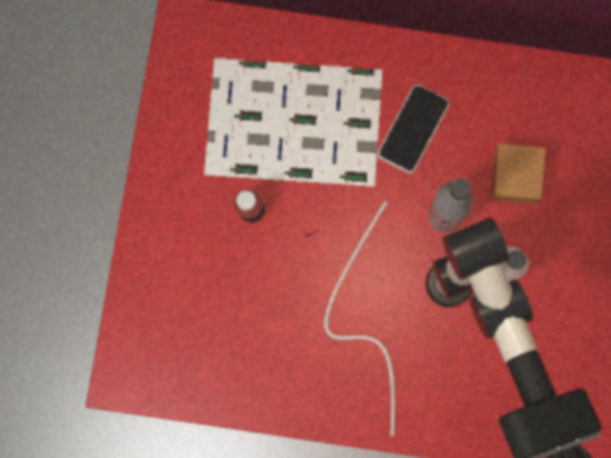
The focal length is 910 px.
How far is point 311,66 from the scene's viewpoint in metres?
1.643

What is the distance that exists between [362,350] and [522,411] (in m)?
0.446

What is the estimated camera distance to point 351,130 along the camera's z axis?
1620mm

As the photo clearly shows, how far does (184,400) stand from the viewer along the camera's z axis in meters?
1.559

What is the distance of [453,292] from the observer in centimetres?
136.0

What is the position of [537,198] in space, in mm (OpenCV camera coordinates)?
(393, -52, 1530)

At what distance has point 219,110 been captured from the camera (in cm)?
163.9

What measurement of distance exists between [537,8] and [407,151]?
1.576ft

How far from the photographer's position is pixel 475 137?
160.6 cm

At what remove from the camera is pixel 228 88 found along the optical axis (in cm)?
164.5

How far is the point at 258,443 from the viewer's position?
216.3cm

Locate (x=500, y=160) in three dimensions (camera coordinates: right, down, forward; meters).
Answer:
(0.331, -0.116, 1.545)

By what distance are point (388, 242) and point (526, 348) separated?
1.437 feet

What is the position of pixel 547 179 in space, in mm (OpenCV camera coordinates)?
(424, -87, 1586)

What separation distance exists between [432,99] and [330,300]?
0.397 m

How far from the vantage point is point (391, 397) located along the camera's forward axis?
1.535m
